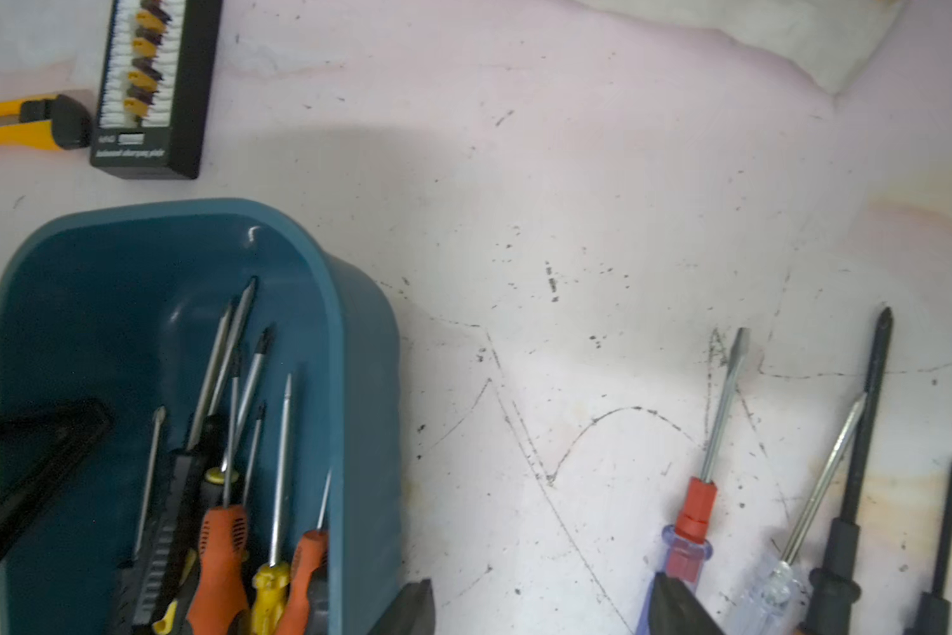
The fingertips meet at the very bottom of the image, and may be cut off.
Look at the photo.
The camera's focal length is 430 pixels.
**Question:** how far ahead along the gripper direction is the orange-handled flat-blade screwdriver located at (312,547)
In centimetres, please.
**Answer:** 7.9 cm

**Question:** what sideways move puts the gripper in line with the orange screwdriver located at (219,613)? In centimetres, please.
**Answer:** Left by 14.6 cm

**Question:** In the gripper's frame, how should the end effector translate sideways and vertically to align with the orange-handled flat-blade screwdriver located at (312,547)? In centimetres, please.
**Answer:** Left by 10.6 cm; down by 7.3 cm

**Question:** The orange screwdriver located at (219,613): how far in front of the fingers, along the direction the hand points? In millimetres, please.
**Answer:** 63 mm

